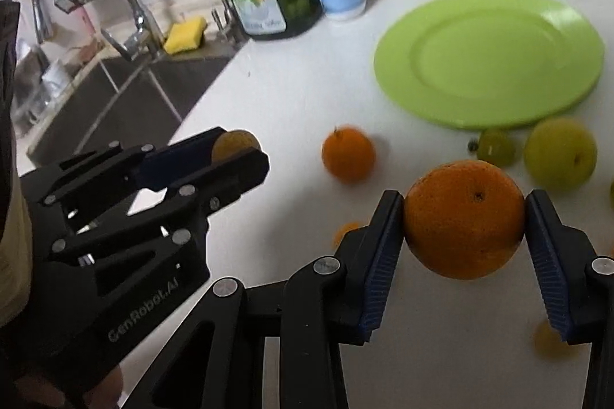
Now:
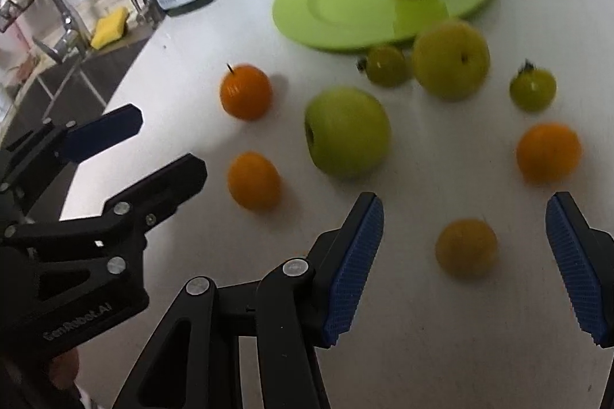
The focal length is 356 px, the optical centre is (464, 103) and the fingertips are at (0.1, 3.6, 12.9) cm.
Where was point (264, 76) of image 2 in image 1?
[370, 140]
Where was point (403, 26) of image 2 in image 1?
[509, 106]
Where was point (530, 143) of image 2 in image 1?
out of view
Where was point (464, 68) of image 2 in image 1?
[575, 168]
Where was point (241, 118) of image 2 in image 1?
[341, 177]
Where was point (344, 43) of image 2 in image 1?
[448, 114]
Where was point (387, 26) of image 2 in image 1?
[493, 102]
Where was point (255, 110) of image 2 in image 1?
[357, 173]
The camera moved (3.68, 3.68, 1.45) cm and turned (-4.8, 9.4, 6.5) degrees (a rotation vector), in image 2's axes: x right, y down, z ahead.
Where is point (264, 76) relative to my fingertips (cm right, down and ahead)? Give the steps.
In image 1: (370, 140)
Lens distortion: too large to triangulate
Depth by eye ≈ 22.7 cm
Right of the camera ≈ -14.4 cm
Down from the camera ≈ -2.0 cm
From the fingertips = (right, down, depth) - fingertips = (-14.4, -2.0, 22.7) - (0.1, 3.6, 12.9) = (-14.5, -5.6, 9.8) cm
Between the fingers? no
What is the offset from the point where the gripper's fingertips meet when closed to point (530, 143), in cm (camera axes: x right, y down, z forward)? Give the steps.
In image 1: out of view, so can't triangulate
Depth by eye ≈ 18.0 cm
Right of the camera = (x - centre x) · depth / focal length = (530 - 464) · 18.0 / 356 = 3.3 cm
Down from the camera = (y - centre y) · depth / focal length = (143 - 103) · 18.0 / 356 = 2.0 cm
From the fingertips = (right, down, depth) - fingertips = (3.3, 2.0, 18.0) - (0.1, 3.6, 12.9) = (3.2, -1.6, 5.1) cm
Between the fingers? no
